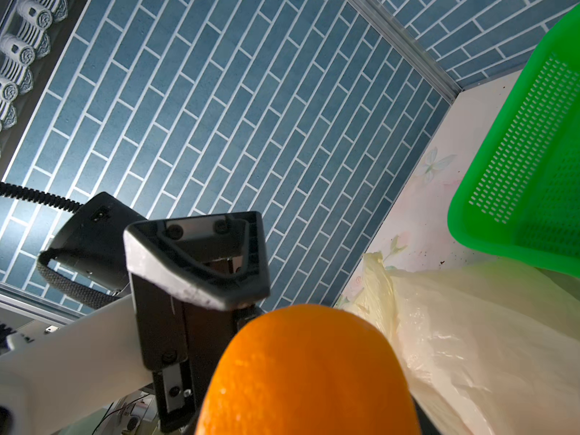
So how far is the spot at pixel (440, 186) from the spot at pixel (82, 80)?
A. 19.9 centimeters
B. 83.2 centimeters
C. 32.1 centimeters
D. 51.7 centimeters
Answer: B.
The spot at pixel (369, 185) is further than the spot at pixel (440, 186) by how much?
A. 18.0 centimeters
B. 6.5 centimeters
C. 10.8 centimeters
Answer: A.
What is the Euclidean distance between the spot at pixel (369, 185) and the spot at pixel (313, 147)?
A. 80.2 centimeters
B. 32.1 centimeters
C. 50.7 centimeters
D. 20.3 centimeters
Answer: D.
Does the spot at pixel (165, 165) fall at a range of less than 30 centimeters from the camera?
A. Yes
B. No
Answer: B.
Compute the depth of the spot at pixel (313, 147) in camera coordinates.
A. 31.3 centimeters
B. 68.5 centimeters
Answer: B.
camera-to-spot at pixel (372, 225) minus camera-to-spot at pixel (572, 99)?
A. 22.5 centimeters
B. 39.8 centimeters
Answer: B.
